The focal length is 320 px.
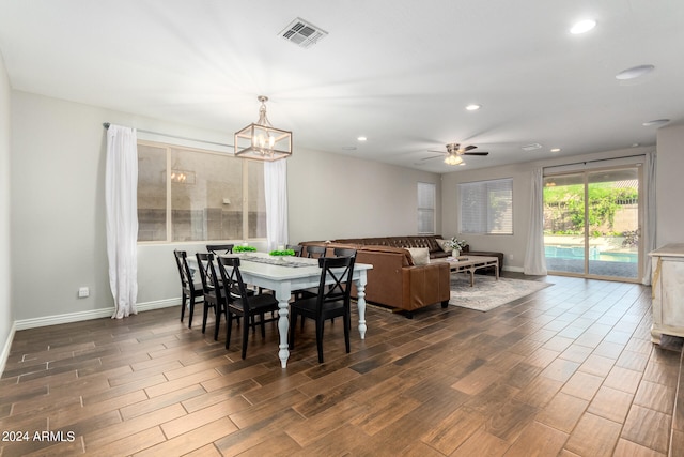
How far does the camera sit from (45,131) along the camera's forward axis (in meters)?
3.76

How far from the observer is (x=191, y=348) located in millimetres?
3059

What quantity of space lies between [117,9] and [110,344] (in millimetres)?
2963

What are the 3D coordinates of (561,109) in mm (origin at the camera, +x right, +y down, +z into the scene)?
(2891, -1561, 4176)

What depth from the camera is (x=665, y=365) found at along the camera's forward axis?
8.61 feet

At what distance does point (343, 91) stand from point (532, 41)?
185cm

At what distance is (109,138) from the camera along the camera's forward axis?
13.4ft

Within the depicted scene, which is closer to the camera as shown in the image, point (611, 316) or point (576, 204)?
point (611, 316)

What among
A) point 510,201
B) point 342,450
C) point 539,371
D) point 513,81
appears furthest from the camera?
point 510,201

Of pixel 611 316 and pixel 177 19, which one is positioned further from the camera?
pixel 611 316

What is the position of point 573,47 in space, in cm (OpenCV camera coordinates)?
(198, -154, 271)

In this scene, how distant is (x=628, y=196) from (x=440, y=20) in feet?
21.2

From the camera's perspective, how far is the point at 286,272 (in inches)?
110

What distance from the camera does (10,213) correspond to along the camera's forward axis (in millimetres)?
3502

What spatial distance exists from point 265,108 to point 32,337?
141 inches

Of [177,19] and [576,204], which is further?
[576,204]

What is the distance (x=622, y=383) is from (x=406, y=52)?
3.11 meters

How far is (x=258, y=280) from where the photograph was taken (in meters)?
2.83

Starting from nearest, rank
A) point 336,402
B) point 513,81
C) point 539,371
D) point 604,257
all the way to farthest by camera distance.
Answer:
point 336,402 < point 539,371 < point 513,81 < point 604,257

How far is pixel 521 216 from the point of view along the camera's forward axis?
7730 millimetres

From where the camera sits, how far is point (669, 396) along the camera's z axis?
2.15m

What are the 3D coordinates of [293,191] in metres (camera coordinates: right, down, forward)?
(-0.92, -0.71, 6.01)

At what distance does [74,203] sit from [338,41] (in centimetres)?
377
